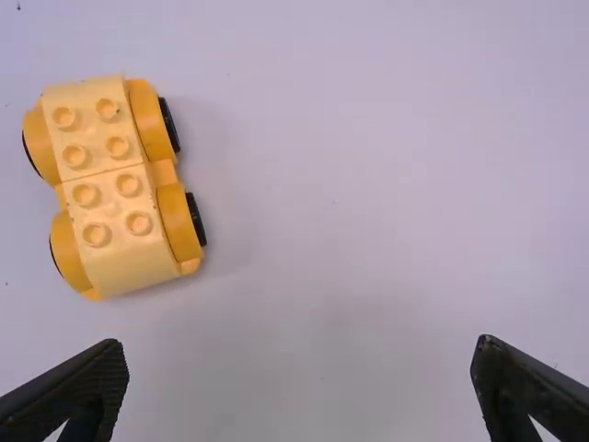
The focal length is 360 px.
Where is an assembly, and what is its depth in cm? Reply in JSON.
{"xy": [115, 184], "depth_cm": 13.7}
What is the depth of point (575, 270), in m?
0.220
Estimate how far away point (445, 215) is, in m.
0.208
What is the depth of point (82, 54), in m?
0.184
